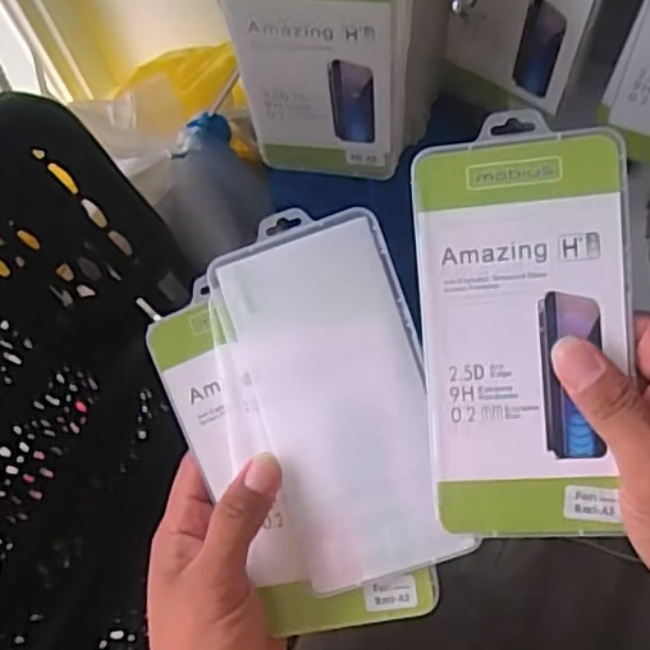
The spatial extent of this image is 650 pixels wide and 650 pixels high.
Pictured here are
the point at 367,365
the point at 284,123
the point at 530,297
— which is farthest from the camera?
the point at 284,123

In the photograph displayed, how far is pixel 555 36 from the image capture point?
433 millimetres

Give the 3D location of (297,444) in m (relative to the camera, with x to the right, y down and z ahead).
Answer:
(-0.014, 0.060, 0.373)

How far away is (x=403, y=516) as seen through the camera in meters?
0.36

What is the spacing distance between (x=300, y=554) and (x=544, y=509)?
0.12 metres

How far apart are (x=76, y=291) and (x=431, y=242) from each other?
40.9 centimetres

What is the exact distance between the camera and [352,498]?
365 mm

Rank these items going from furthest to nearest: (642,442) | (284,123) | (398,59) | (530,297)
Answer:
(284,123) > (398,59) > (530,297) > (642,442)

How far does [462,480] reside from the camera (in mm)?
337

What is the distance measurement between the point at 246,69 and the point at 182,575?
278 millimetres

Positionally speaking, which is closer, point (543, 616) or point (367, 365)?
point (367, 365)

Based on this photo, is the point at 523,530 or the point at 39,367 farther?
the point at 39,367

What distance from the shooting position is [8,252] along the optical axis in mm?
598

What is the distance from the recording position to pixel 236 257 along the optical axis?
38.4 centimetres

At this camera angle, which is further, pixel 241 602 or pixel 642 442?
pixel 241 602

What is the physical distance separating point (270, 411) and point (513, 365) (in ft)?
0.41

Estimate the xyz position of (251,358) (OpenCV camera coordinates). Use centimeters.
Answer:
(-3.7, 1.7, 38.1)

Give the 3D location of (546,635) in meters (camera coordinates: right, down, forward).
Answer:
(0.392, 0.549, 1.284)

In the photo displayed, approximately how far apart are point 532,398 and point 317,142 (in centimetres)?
22.8

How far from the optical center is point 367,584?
1.163 feet

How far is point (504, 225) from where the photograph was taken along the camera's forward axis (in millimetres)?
327

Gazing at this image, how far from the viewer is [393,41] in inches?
15.63

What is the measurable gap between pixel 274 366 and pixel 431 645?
1.08 metres
